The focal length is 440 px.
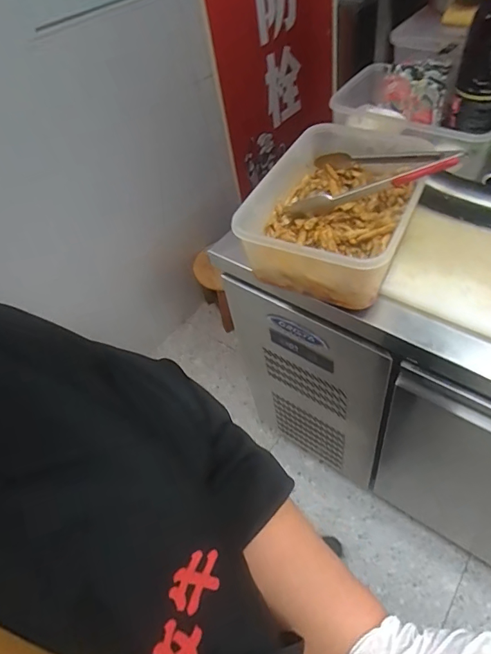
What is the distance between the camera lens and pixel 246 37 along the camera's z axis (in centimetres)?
127.5

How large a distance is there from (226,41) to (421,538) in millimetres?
1508

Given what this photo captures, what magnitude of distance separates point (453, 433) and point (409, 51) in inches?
37.10

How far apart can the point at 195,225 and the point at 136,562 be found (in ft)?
5.956

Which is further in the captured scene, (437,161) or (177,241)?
(177,241)

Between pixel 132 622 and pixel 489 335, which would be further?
pixel 489 335

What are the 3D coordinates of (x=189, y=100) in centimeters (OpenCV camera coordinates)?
(-17.4, -73.4, 137.9)

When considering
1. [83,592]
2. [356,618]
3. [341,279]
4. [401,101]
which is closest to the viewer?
[83,592]

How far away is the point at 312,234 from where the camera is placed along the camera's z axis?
709 millimetres

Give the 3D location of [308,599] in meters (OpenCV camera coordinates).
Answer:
(0.041, 0.166, 0.289)

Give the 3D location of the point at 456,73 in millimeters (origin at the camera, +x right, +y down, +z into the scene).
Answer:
(429, -517, 809)

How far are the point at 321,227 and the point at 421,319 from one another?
22.0 cm

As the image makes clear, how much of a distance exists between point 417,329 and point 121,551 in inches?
22.15

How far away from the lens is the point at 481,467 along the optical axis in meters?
1.118

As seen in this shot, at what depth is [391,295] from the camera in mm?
669

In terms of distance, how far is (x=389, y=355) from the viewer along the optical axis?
2.291ft

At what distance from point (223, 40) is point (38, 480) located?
1.402 m

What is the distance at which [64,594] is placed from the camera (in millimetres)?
176

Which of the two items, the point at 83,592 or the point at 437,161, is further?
the point at 437,161

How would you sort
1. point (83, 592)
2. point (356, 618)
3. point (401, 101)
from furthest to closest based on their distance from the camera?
point (401, 101) → point (356, 618) → point (83, 592)

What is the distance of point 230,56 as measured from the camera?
1308 millimetres

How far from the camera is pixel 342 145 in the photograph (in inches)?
31.42

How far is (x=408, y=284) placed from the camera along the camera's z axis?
66.4cm
